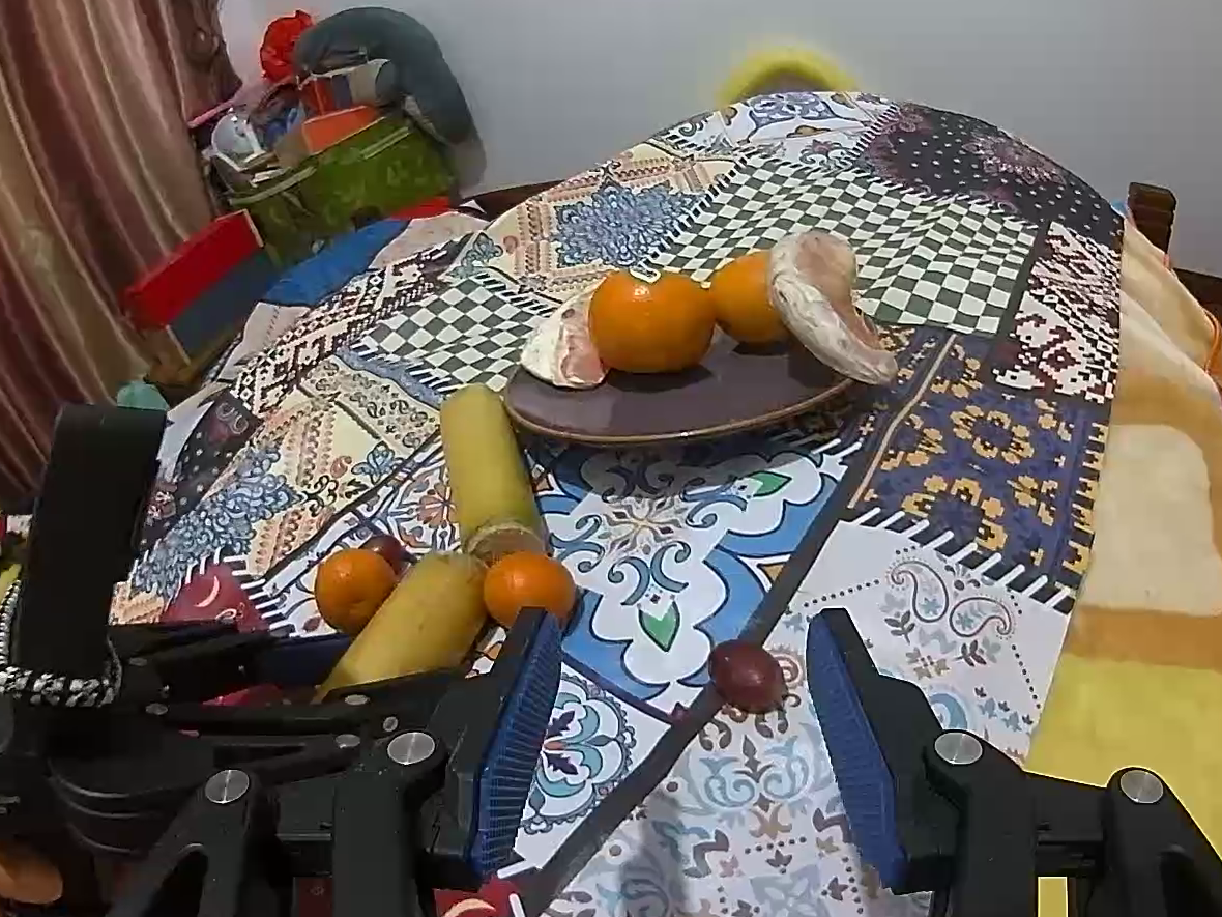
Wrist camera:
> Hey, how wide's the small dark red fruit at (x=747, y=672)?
about 0.024m
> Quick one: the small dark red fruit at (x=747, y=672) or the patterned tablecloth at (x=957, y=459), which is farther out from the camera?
the patterned tablecloth
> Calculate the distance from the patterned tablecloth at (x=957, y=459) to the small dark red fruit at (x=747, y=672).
about 0.129m
